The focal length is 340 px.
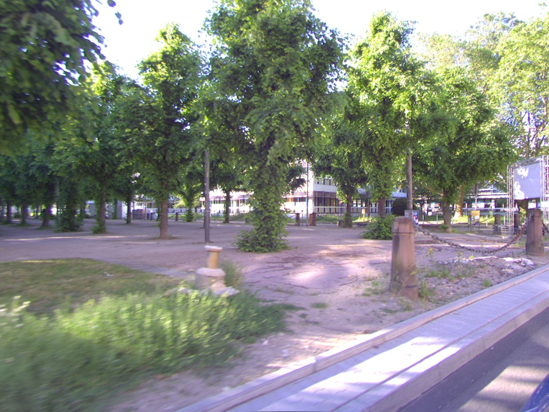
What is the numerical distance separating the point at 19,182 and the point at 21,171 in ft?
7.29

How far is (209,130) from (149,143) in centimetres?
393

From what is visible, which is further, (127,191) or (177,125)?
(127,191)

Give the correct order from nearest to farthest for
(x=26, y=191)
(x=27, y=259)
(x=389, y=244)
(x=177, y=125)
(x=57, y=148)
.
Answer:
(x=27, y=259) < (x=389, y=244) < (x=177, y=125) < (x=57, y=148) < (x=26, y=191)

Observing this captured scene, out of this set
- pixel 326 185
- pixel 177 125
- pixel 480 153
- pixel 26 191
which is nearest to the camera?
pixel 177 125

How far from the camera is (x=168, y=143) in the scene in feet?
46.4

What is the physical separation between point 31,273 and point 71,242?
832 cm

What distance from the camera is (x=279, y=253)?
9952mm

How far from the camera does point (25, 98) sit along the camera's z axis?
23.6 feet

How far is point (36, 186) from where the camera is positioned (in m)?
29.1

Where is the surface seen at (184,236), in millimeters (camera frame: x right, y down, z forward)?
(-4416, 1424, 16936)

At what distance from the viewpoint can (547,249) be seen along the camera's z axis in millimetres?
9718

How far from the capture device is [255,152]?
429 inches

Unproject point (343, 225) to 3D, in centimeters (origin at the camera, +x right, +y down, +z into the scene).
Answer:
(508, 138, 2477)

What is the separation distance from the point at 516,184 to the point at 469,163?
7.92 feet

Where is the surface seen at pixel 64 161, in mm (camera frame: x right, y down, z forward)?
(-11281, -2321, 18803)

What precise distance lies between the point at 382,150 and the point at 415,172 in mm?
6580

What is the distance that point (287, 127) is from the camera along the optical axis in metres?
8.22

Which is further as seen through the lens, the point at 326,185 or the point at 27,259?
the point at 326,185

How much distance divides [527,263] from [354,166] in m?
16.5

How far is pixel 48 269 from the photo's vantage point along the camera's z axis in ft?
23.9

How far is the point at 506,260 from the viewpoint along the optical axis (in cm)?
763
